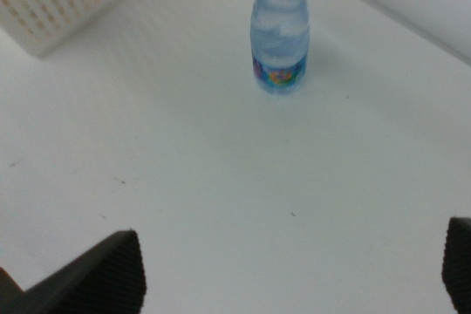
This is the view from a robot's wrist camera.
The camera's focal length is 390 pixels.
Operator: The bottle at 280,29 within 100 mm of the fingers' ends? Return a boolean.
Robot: False
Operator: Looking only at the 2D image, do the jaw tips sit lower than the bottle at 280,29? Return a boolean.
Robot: True
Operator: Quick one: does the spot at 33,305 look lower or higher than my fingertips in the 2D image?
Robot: Lower
